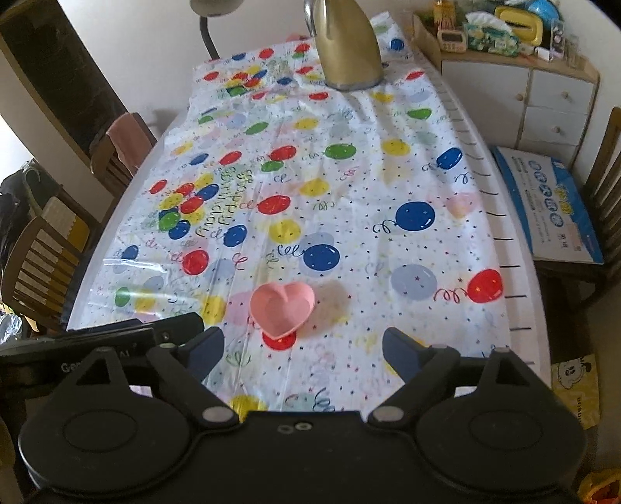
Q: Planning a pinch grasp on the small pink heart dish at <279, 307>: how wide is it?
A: roughly 7.1 centimeters
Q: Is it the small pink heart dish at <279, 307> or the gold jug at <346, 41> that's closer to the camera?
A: the small pink heart dish
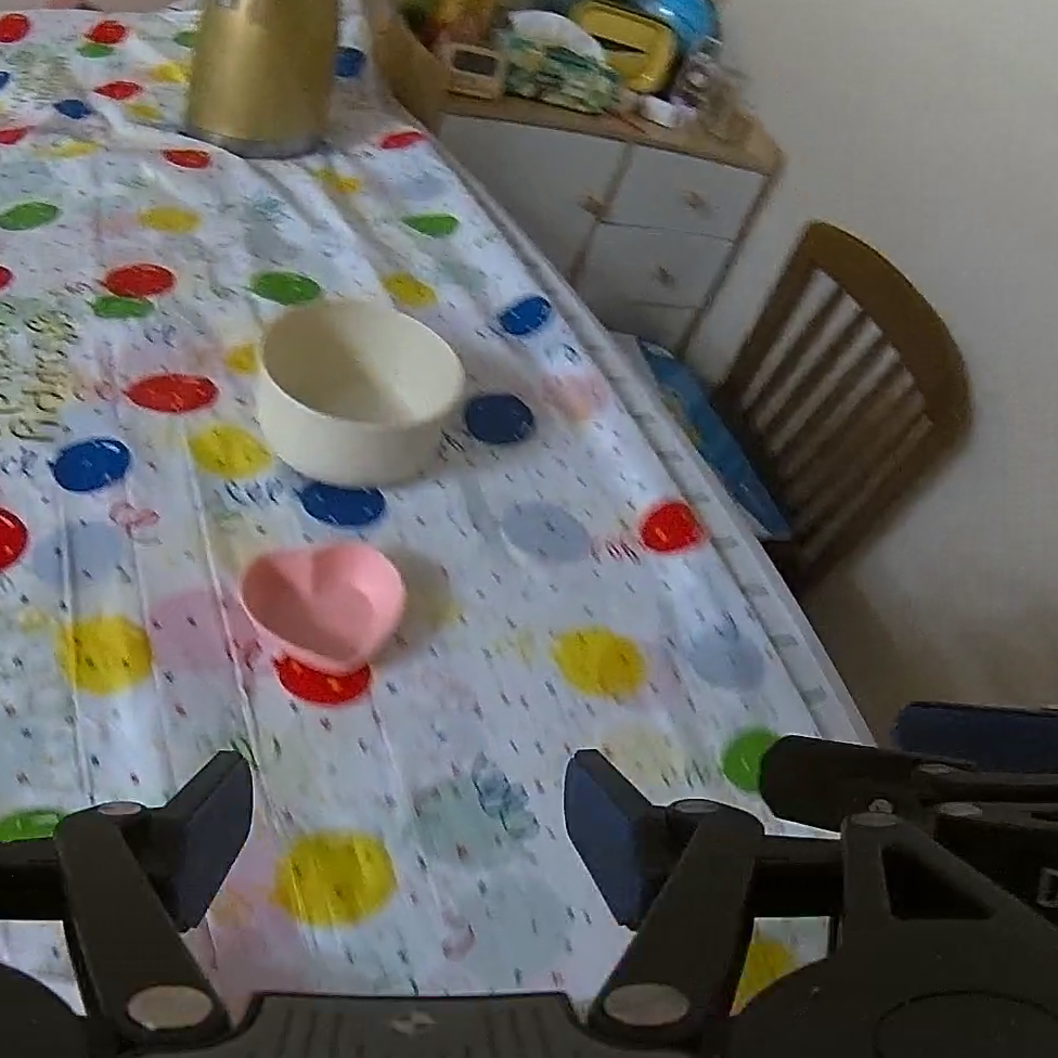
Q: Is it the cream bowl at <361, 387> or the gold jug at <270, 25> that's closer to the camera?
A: the cream bowl
